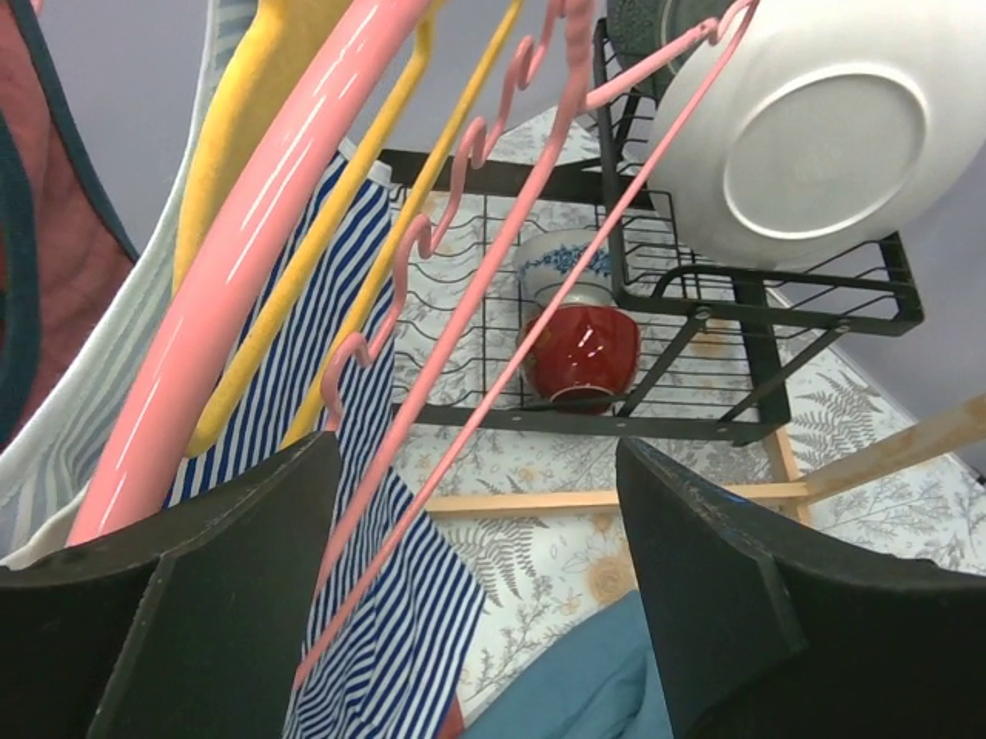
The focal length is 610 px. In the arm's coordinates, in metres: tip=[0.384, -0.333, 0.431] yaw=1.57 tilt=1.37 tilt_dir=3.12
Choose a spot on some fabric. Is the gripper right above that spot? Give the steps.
Fabric: at (593, 685)
Going straight down, the gripper lands at: (420, 622)
Offset right in the picture ≈ 0.139 m
Offset up in the picture ≈ -0.045 m
Picture right, in the arm's axes = (cos(yaw), sin(yaw)) = (cos(1.57), sin(1.57)) = (0.001, 1.000)
Picture up, in the arm's axes = (-sin(yaw), cos(yaw)) = (-1.000, 0.001)
Move = offset right × picture right + offset up × picture up = 0.139 × (0.001, 1.000) + (-0.045) × (-1.000, 0.001) = (0.045, 0.139) m
Goal = tip + move = (0.384, -0.333) + (0.045, 0.139) = (0.429, -0.194) m
Distance to move = √(0.045² + 0.139²) = 0.146 m
Lined up (within 0.02 m)? 0.146 ≥ 0.02, so no
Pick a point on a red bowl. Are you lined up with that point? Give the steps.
Red bowl: at (583, 357)
Going straight down, the gripper lands at: (420, 622)
Offset right in the picture ≈ 0.124 m
Offset up in the picture ≈ 0.204 m
Picture right, in the arm's axes = (cos(yaw), sin(yaw)) = (cos(1.57), sin(1.57)) = (0.001, 1.000)
Picture up, in the arm's axes = (-sin(yaw), cos(yaw)) = (-1.000, 0.001)
Move = offset right × picture right + offset up × picture up = 0.124 × (0.001, 1.000) + 0.204 × (-1.000, 0.001) = (-0.204, 0.124) m
Goal = tip + move = (0.384, -0.333) + (-0.204, 0.124) = (0.180, -0.209) m
Distance to move = √((-0.204)² + 0.124²) = 0.239 m
Lined up (within 0.02 m)? 0.239 ≥ 0.02, so no
